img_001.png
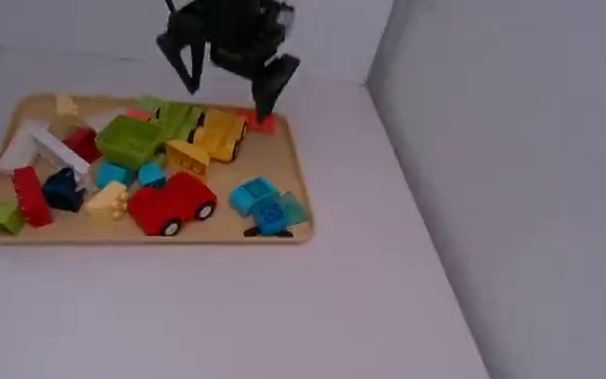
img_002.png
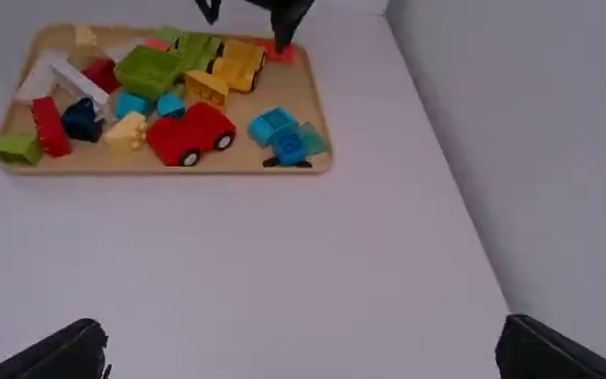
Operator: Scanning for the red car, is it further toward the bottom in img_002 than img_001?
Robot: no
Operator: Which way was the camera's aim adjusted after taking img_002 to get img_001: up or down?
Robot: up
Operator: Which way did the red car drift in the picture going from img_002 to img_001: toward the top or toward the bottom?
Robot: toward the bottom
